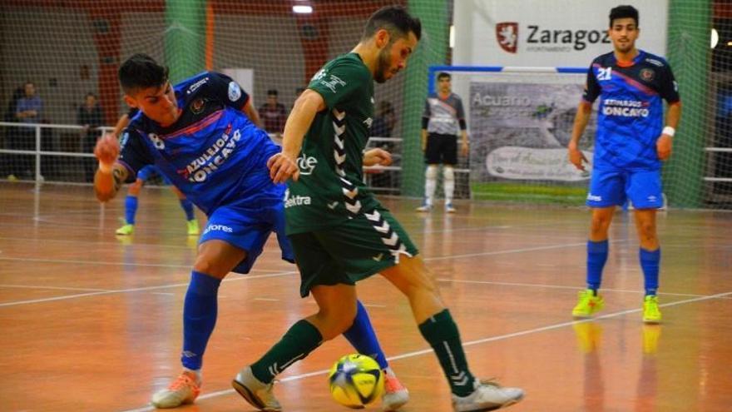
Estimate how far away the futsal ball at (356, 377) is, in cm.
589.8
